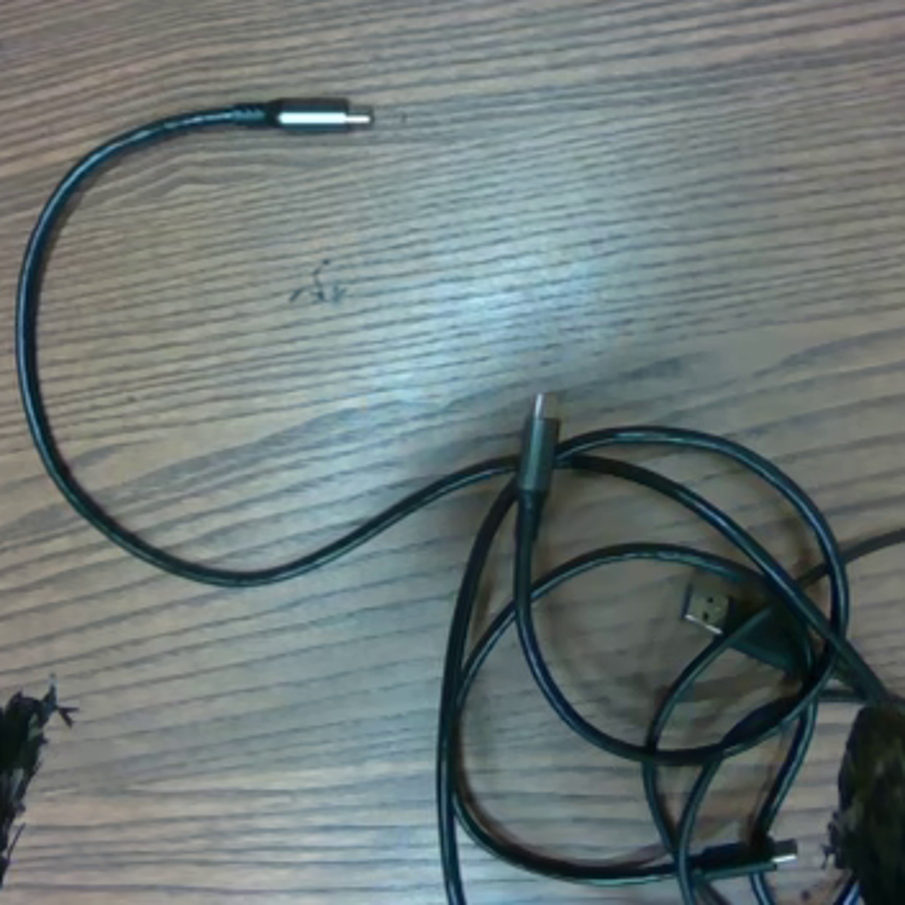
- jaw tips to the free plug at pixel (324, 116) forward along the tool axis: 21.1 cm
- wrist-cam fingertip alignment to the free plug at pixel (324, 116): 3.9 cm left, 5.5 cm up
